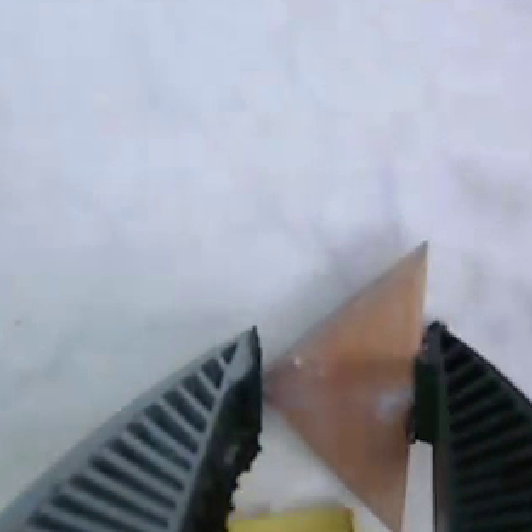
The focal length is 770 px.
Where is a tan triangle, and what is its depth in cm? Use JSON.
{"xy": [342, 383], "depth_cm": 11.7}
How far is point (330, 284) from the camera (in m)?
0.124
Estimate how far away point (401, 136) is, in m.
0.117
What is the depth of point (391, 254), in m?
0.122
